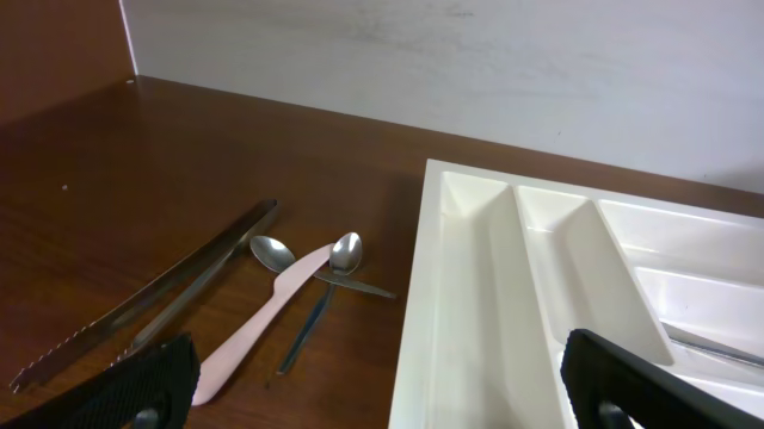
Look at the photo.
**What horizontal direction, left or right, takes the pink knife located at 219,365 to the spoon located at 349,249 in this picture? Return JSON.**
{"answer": "right"}

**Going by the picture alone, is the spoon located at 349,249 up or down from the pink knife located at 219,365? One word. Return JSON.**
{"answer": "up"}

